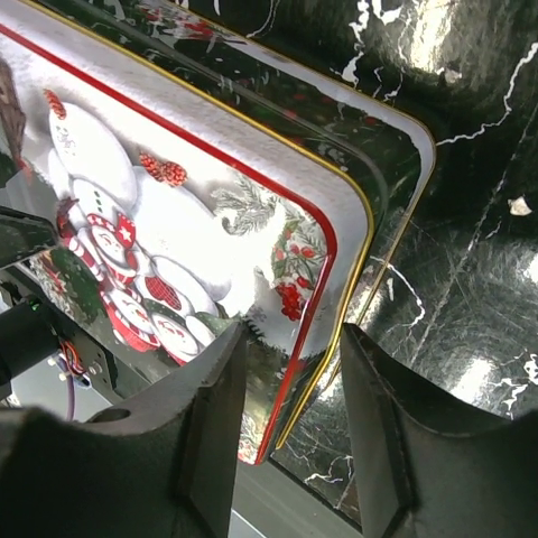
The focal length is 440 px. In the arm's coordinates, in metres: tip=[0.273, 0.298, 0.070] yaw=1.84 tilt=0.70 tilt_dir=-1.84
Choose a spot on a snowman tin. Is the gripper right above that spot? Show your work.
Snowman tin: pixel (224, 182)
Where the gripper would land: (292, 330)
Offset right in the picture ≈ -0.012 m
Offset up in the picture ≈ 0.053 m
Picture right, in the arm's axes = (cos(yaw), sin(yaw)) = (cos(1.84), sin(1.84)) = (-0.266, 0.964)
Picture up, in the arm's axes = (-sin(yaw), cos(yaw)) = (-0.964, -0.266)
Move = offset right × picture right + offset up × picture up = -0.012 × (-0.266, 0.964) + 0.053 × (-0.964, -0.266) = (-0.048, -0.026) m
New position = tip + move = (0.273, 0.298) + (-0.048, -0.026) = (0.225, 0.272) m
Distance to move = √((-0.048)² + (-0.026)²) = 0.055 m
Lined up (within 0.02 m)? 0.055 ≥ 0.02, so no
